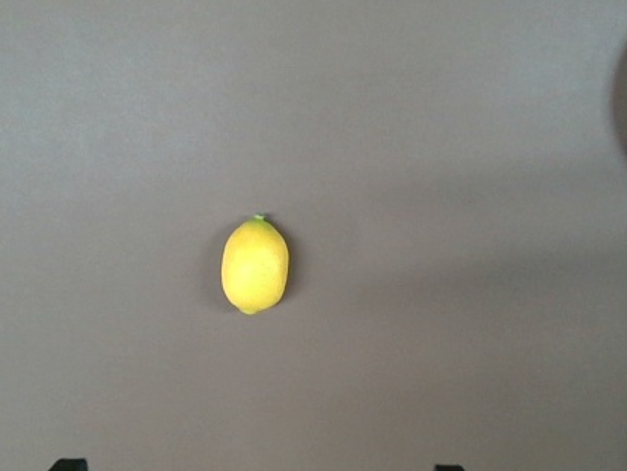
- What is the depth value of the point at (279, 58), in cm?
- I'd estimate 55.6cm.
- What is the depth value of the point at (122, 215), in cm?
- I'd estimate 57.3cm.
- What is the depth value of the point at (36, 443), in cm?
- I'd estimate 60.5cm.
